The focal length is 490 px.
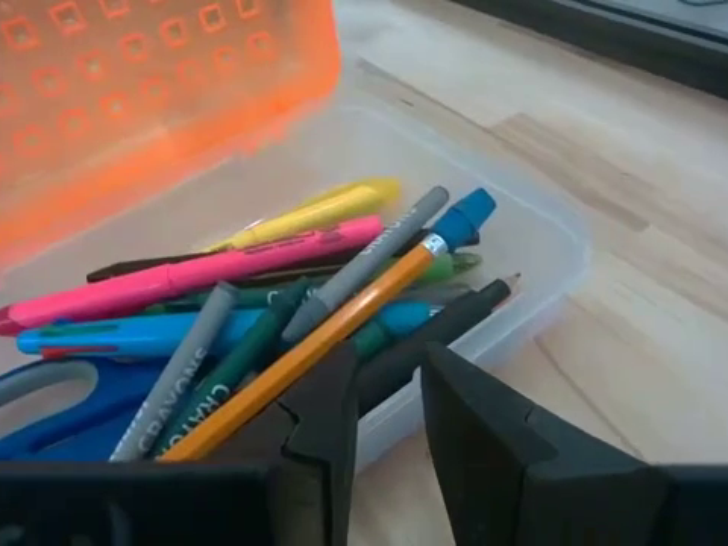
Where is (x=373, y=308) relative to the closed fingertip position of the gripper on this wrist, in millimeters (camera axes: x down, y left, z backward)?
(-9, 4, -27)

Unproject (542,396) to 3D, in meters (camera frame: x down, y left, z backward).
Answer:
(0.037, -0.054, -0.151)

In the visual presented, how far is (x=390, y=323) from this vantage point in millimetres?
137

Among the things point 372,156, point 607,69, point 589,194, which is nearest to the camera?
point 589,194

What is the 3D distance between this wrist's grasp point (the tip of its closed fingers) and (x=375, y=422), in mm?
26

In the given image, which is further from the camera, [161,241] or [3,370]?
[161,241]

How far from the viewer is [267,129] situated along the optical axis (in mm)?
260

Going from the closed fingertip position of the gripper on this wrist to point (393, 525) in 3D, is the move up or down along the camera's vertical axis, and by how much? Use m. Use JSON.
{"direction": "down", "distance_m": 0.048}

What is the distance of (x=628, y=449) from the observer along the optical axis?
13.8 cm

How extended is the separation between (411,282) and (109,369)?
0.317 feet

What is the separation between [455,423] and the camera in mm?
83

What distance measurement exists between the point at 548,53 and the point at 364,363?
0.252 meters

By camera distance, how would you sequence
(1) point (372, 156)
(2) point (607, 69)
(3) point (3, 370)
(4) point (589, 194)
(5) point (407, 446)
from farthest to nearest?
(2) point (607, 69) → (1) point (372, 156) → (4) point (589, 194) → (3) point (3, 370) → (5) point (407, 446)

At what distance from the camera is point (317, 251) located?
0.163 metres

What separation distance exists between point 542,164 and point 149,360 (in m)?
0.183

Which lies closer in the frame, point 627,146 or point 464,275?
point 464,275

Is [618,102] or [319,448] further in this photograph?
[618,102]

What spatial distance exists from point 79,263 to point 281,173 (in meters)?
0.099

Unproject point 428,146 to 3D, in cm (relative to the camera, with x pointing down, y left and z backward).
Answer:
(-6.1, -3.1, -23.8)

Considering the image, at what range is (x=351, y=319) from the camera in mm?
133

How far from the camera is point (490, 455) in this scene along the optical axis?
2.74 inches

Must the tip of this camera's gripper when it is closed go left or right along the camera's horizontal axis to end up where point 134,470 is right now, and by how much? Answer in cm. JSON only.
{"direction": "left", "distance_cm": 2.3}

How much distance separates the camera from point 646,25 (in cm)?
27.2

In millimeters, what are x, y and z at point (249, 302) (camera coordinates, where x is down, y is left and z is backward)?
(9, 36, -153)

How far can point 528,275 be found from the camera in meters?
0.176

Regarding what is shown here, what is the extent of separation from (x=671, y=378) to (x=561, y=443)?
0.111 meters

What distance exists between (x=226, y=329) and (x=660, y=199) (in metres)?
0.177
